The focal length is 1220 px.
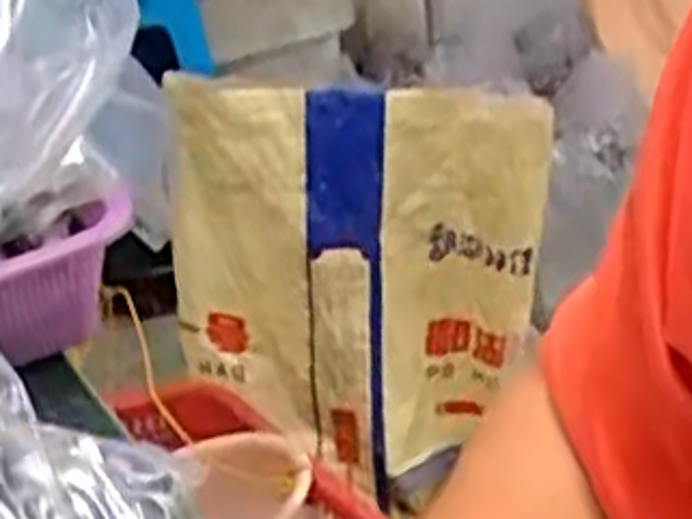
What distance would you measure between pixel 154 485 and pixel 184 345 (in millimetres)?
626

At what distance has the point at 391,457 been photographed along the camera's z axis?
3.768 feet

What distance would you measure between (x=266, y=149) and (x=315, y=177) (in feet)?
0.160

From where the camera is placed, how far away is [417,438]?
1.187m

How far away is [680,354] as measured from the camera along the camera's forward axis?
0.909 feet

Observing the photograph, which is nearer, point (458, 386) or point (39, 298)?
point (39, 298)

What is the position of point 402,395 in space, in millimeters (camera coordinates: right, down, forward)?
(52, 127, 1138)

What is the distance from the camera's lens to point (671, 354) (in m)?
0.280

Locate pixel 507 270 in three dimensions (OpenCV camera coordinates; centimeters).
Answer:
(14.8, 1.0, 111.0)

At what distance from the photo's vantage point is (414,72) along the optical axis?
6.217ft

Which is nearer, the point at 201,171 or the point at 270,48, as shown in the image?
the point at 201,171

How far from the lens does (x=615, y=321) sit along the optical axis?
0.310 metres

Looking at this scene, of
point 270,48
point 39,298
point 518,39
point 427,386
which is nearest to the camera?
point 39,298

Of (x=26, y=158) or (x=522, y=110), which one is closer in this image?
(x=26, y=158)

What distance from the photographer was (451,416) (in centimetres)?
122.1

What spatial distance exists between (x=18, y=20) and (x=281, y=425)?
745 mm

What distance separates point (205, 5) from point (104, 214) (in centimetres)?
106.9

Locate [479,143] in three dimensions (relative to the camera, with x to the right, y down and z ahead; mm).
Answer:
(115, -100, 1039)

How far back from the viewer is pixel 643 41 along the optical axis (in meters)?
1.915

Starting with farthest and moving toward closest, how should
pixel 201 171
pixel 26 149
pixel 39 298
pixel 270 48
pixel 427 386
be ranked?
pixel 270 48 > pixel 427 386 > pixel 201 171 > pixel 39 298 > pixel 26 149

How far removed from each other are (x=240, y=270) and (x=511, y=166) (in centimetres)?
26.5

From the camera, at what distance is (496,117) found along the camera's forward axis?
1.029 metres

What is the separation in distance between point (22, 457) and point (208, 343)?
67.7cm
